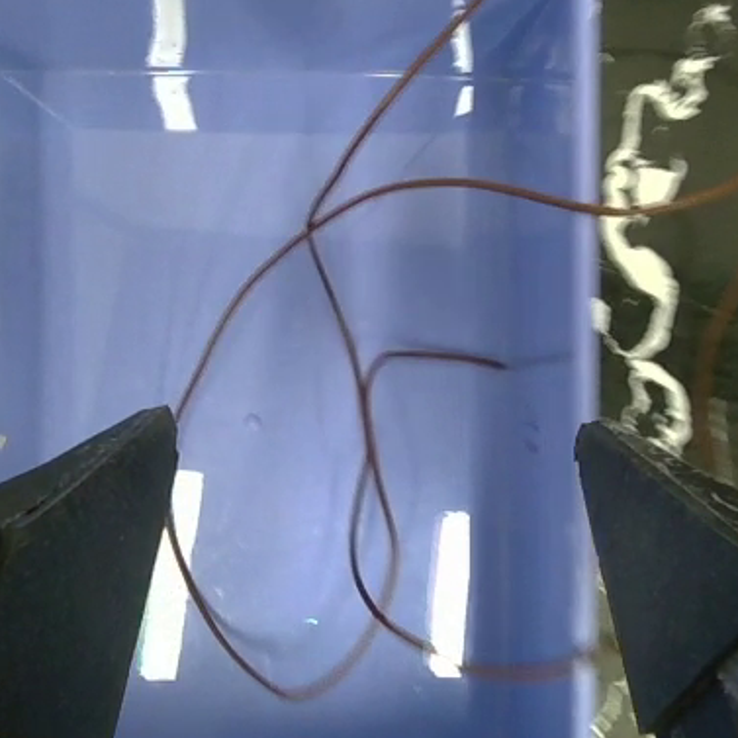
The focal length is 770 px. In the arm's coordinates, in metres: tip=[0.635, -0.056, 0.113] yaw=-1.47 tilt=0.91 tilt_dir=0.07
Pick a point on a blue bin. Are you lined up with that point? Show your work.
Blue bin: at (85, 134)
Going straight down, the gripper lands at: (368, 410)
Gap right in the image ≈ -0.088 m
Gap up in the image ≈ 0.082 m
Image right, in the arm's axes = (cos(yaw), sin(yaw)) = (cos(-1.47), sin(-1.47)) = (0.101, -0.995)
Image up, in the arm's axes = (-sin(yaw), cos(yaw)) = (0.995, 0.101)
Move = gap right · image right + gap up · image up = -0.088 · (0.101, -0.995) + 0.082 · (0.995, 0.101) = (0.073, 0.096) m
Goal = tip + move = (0.635, -0.056) + (0.073, 0.096) = (0.708, 0.040) m
Length of the move = √(0.073² + 0.096²) = 0.121 m
Lined up (within 0.02 m)? 0.121 ≥ 0.02, so no
